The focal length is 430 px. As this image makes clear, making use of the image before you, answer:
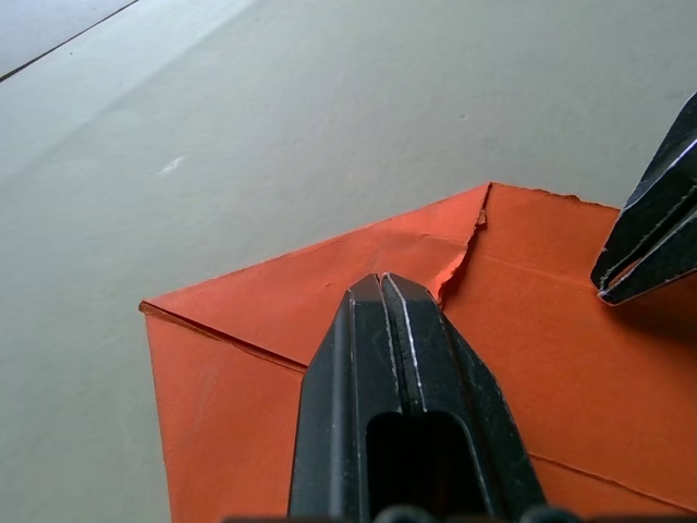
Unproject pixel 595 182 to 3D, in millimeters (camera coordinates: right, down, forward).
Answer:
(71, -22, 123)

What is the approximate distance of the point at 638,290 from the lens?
9.1cm

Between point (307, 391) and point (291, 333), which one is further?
point (291, 333)

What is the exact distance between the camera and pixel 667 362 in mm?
92

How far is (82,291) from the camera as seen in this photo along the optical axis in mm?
112

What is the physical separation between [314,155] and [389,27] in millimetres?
92

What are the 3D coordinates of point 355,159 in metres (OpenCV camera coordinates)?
(0.002, -0.031, 0.134)

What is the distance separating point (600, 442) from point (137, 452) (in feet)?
0.301

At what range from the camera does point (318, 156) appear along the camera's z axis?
0.446 ft

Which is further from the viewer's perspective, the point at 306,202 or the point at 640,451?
the point at 306,202

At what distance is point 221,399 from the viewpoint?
0.303ft

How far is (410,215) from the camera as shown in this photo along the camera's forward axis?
11.8 cm

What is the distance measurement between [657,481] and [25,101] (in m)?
0.225

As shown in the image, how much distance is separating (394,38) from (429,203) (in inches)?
3.97

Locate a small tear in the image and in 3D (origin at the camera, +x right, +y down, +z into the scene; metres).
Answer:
(463, 245), at (0.030, -0.004, 0.111)

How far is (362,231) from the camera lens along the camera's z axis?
4.55 inches

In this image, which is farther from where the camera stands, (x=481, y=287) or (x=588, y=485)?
(x=481, y=287)

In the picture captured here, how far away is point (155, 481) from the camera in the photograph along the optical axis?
0.084m
